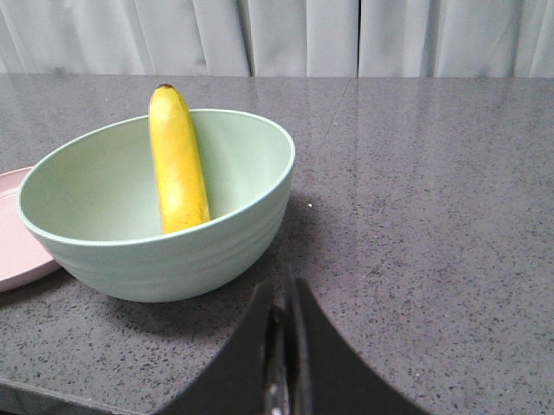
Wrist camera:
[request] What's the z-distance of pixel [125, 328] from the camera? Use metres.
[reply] The camera is 0.308 metres from pixel [125, 328].
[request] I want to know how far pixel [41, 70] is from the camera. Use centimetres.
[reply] It's roughly 91.6 centimetres from the lens.
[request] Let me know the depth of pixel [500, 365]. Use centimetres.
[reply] Approximately 25.9 centimetres.
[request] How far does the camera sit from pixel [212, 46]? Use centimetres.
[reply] It's about 77.5 centimetres away.
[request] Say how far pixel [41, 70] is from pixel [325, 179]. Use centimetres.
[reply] Approximately 75.6 centimetres.
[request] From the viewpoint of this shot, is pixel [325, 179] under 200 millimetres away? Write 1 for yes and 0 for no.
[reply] 0
